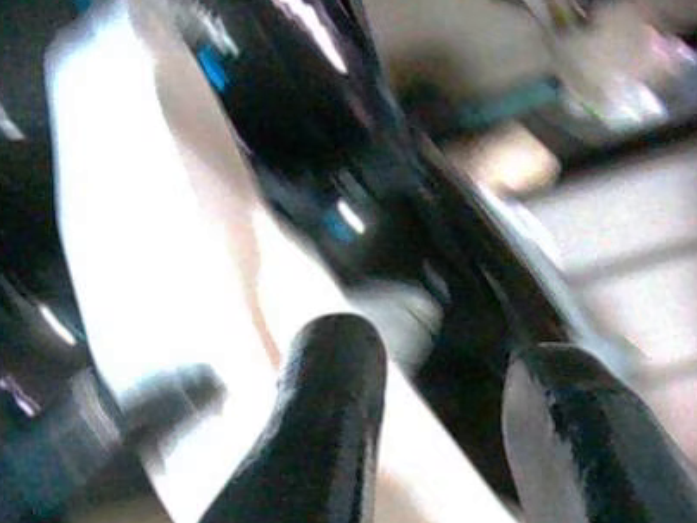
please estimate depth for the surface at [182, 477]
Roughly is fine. 8in
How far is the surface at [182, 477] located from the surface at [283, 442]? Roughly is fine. 6in
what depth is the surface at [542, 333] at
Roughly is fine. 16in
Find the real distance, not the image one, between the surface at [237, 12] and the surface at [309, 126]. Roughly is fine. 5in
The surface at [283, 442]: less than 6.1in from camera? yes
